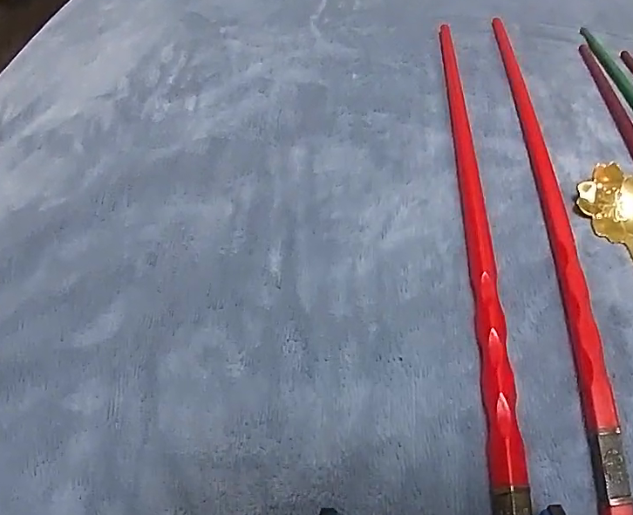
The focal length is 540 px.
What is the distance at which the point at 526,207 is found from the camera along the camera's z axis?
0.162 m

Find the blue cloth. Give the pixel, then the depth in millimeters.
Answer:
(132,293), 160 millimeters

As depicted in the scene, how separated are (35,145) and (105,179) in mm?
60

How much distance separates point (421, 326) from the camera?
5.54 inches

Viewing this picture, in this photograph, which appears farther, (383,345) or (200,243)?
(200,243)

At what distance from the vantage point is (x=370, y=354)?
0.137m

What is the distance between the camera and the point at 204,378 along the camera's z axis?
14.0cm

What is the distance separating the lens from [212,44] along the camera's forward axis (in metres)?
0.244

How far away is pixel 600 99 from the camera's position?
0.196m

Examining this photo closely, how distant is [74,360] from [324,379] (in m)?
0.078

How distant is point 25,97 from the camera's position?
25.2 centimetres

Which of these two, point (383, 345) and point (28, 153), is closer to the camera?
point (383, 345)

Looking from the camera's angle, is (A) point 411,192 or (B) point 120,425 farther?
(A) point 411,192

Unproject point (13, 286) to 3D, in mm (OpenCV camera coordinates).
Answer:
(-110, 4, 171)

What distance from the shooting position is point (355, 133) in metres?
0.190

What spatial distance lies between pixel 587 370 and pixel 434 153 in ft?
0.298

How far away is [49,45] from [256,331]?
10.22 inches

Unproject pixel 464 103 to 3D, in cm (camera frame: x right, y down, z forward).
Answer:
(5.3, -6.0, 19.4)
